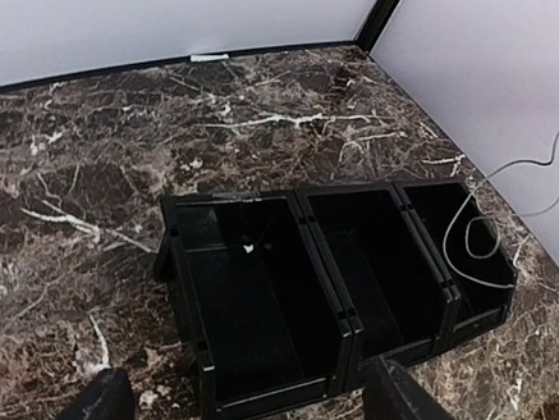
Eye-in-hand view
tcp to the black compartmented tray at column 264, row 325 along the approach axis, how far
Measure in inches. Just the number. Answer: 8.6
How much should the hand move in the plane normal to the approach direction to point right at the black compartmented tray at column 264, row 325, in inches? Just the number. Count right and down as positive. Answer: +0.7, +8.0
